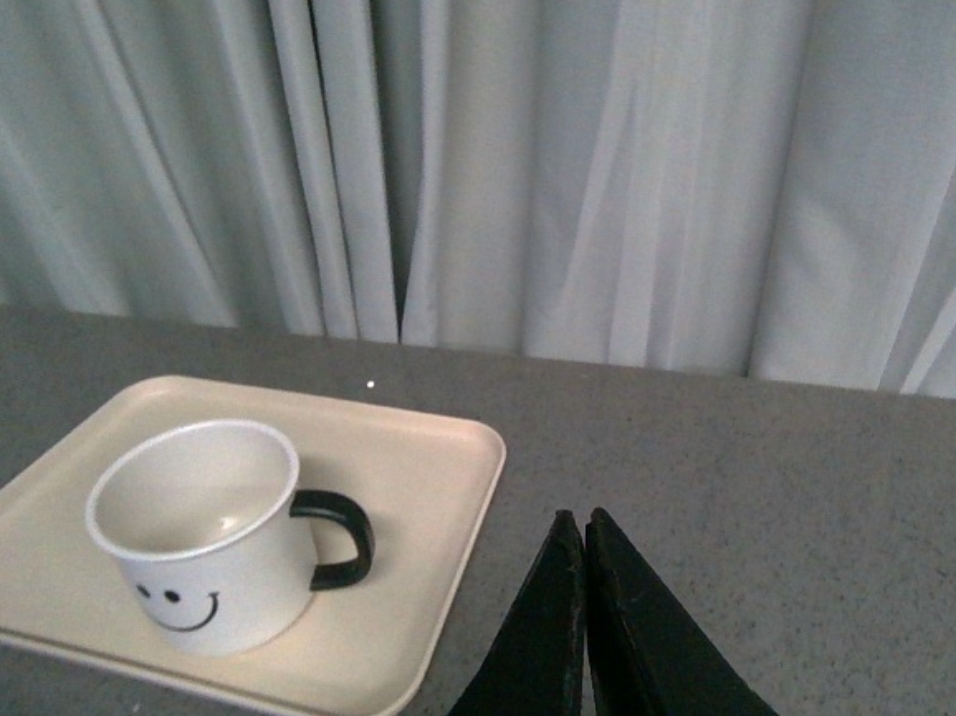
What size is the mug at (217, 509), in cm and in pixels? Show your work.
Real span ≈ 11.9 cm
Endpoints: (163, 434), (295, 618)
Apparent span = √((295 - 163)² + (618 - 434)²) = 226 px
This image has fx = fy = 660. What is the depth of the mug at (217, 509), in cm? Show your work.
Distance = focal length × real span / apparent span = 660 × 11.9 / 226 = 34.8 cm
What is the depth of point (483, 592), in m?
0.370
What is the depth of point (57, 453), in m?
0.457
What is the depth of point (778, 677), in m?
0.326
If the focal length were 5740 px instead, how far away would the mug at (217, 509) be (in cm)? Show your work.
Distance = focal length × real span / apparent span = 5740 × 11.9 / 226 = 302.2 cm
